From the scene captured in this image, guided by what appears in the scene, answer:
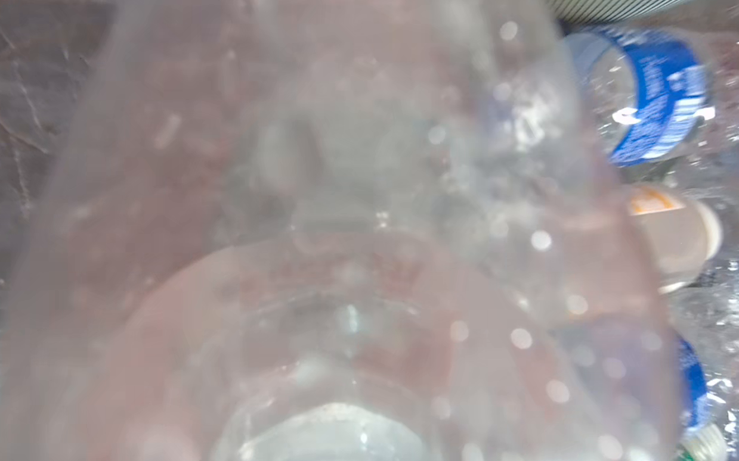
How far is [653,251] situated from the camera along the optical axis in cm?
20.8

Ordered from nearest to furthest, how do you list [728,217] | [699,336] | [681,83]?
[681,83] → [699,336] → [728,217]

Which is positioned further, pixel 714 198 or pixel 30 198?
pixel 714 198

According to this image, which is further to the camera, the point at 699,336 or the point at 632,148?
the point at 699,336

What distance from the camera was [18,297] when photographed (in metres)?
0.14

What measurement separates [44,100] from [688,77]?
0.880 ft

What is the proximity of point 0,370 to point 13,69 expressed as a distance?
102mm

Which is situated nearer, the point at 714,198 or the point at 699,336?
the point at 699,336

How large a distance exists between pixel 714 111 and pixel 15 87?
30.8cm

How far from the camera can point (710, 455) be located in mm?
252

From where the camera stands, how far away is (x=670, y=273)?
21.3 cm

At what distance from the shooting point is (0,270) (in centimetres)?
13.4

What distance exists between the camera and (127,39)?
146 mm

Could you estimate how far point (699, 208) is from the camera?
0.763ft

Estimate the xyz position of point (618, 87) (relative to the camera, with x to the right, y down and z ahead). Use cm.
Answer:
(10.6, -5.8, 18.2)

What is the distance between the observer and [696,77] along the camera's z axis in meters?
0.19

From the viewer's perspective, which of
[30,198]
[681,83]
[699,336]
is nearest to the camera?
[30,198]

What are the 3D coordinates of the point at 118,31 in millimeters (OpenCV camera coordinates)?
(-98, -73, 144)

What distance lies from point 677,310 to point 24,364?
312 millimetres

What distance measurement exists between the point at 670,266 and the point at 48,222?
27.4 centimetres

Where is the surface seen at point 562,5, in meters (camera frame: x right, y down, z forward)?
(0.096, -0.107, 0.208)

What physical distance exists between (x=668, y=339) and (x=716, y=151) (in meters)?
0.10

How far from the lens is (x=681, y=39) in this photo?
0.662 ft
